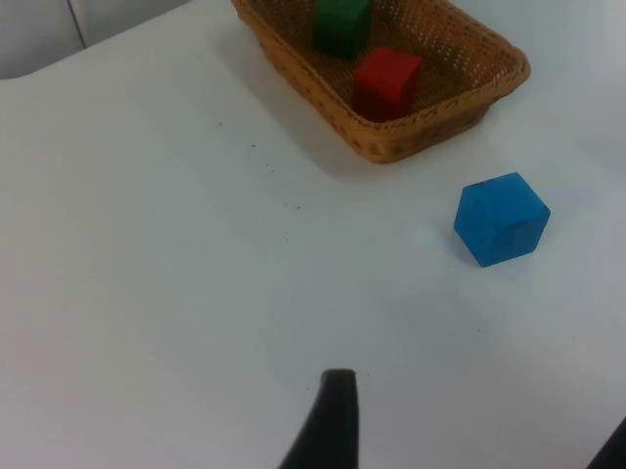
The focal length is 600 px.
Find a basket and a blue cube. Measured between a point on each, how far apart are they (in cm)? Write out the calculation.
Basket: pixel (430, 127), depth ≈ 52.7 cm
Blue cube: pixel (501, 219), depth ≈ 46.3 cm
Difference across the image ≈ 9.3 cm
Depth difference = 52.7 - 46.3 = 6.4 cm
Distance = √(difference across the image² + depth difference²) = √(9.3² + 6.4²) = 11.3 cm
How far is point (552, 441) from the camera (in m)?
0.40
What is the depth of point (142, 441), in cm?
40.5
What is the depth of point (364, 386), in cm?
42.9
